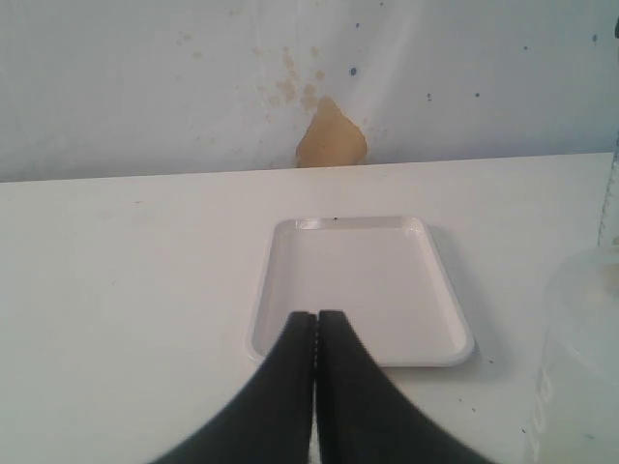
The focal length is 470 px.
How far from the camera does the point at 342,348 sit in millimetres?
94

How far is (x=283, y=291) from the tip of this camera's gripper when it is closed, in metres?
0.337

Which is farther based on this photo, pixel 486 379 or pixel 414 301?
pixel 414 301

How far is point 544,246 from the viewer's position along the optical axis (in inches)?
19.57

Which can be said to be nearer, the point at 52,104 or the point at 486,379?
the point at 486,379

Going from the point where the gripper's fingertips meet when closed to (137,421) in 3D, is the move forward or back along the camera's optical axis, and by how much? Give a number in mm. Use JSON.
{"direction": "forward", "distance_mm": 214}

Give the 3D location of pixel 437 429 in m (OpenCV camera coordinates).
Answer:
(0.019, 0.032, 0.069)

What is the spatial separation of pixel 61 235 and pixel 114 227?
6.0 cm

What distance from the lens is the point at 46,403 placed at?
351 mm

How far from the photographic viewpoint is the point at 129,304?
448 millimetres

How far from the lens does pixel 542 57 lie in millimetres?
666

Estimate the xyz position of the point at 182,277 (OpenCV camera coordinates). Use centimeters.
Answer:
(-12.6, 6.8, 48.1)

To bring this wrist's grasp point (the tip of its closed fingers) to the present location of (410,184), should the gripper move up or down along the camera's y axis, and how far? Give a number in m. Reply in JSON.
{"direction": "up", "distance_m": 0.068}

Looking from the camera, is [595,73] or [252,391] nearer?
[252,391]

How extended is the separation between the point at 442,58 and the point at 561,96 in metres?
0.184

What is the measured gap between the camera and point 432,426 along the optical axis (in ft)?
0.229

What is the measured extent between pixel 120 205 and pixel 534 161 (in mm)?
581

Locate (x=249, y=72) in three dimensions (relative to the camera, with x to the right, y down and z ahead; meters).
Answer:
(-0.083, -0.197, 0.679)

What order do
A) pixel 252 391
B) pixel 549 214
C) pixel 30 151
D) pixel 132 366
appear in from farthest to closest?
pixel 30 151
pixel 549 214
pixel 132 366
pixel 252 391

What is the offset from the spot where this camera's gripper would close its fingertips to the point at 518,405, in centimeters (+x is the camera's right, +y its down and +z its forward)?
(14.2, 10.1, 20.8)

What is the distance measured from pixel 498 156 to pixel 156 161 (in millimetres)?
531

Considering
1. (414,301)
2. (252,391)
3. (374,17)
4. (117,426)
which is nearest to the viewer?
(252,391)

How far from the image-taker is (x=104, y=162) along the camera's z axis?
29.35 inches

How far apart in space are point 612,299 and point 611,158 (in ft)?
1.456

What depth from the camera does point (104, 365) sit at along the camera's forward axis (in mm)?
381

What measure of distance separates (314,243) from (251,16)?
0.328m

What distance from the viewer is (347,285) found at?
0.455 metres
